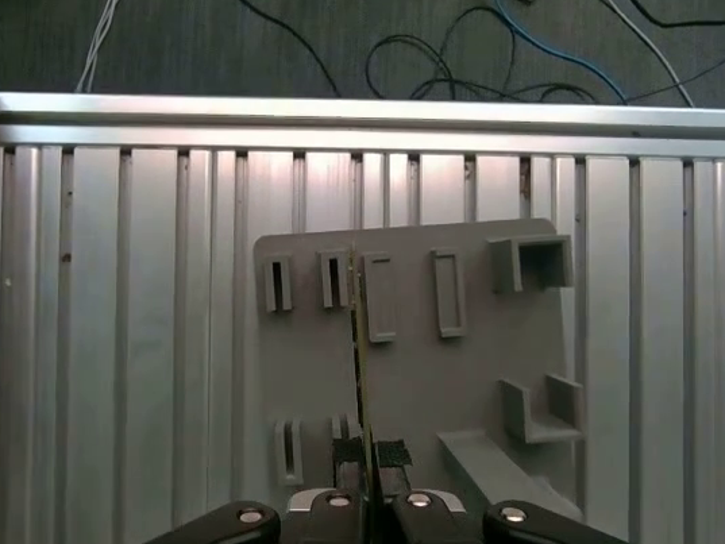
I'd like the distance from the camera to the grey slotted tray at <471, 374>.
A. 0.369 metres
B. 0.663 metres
A
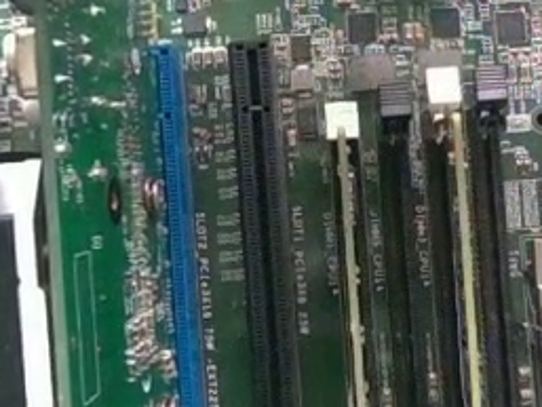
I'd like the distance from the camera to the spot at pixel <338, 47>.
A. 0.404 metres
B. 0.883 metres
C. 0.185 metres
C
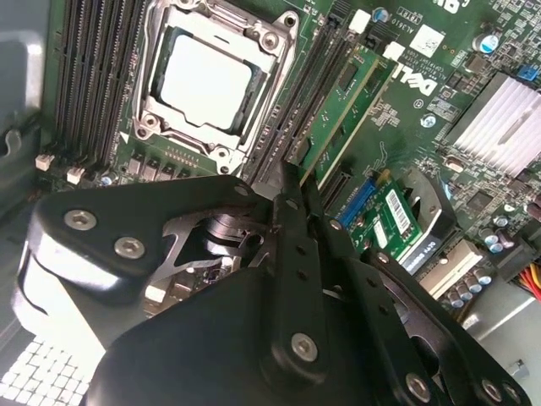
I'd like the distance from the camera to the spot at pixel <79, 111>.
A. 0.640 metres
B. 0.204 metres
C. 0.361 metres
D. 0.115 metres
B
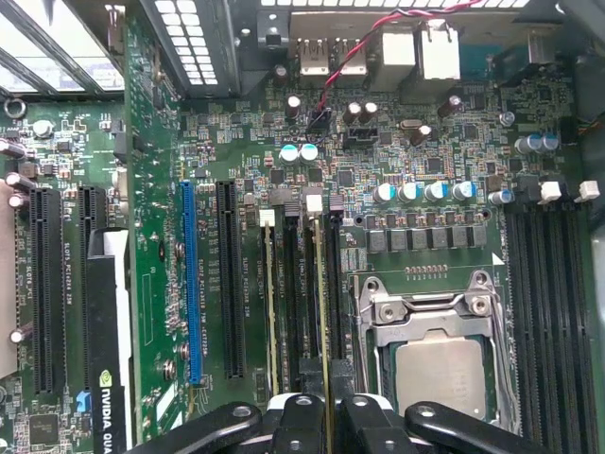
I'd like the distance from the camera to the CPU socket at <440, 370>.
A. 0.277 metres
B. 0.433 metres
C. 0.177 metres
C
